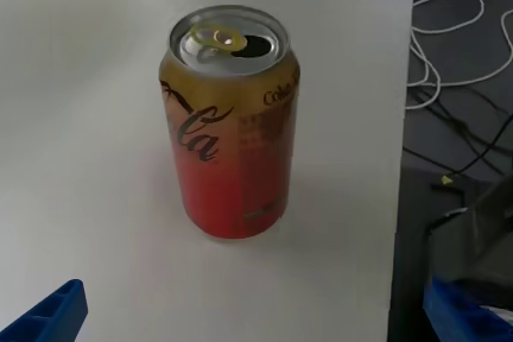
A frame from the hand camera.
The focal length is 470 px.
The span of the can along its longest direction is 0.130 m.
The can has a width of 0.062 m.
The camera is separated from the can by 0.202 m.
